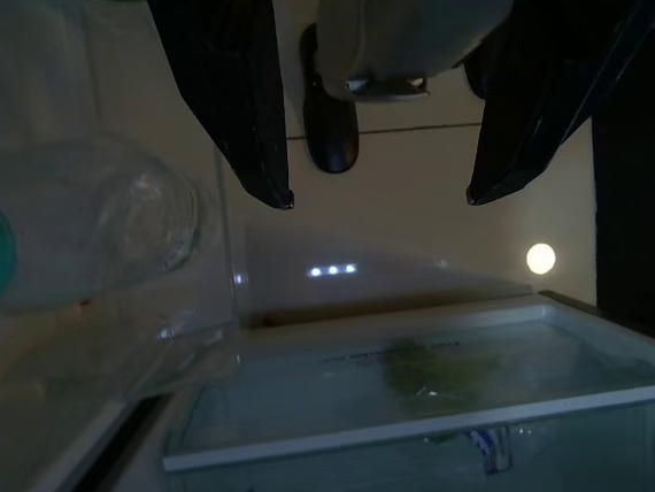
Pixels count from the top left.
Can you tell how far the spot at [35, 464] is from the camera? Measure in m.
approx. 0.157 m
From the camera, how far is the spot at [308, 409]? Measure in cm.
approx. 41.0 cm
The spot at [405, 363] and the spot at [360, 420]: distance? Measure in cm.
approx. 14.4 cm
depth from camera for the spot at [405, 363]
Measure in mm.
approx. 508 mm
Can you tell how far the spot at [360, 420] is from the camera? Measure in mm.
approx. 378 mm
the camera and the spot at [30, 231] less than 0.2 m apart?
yes
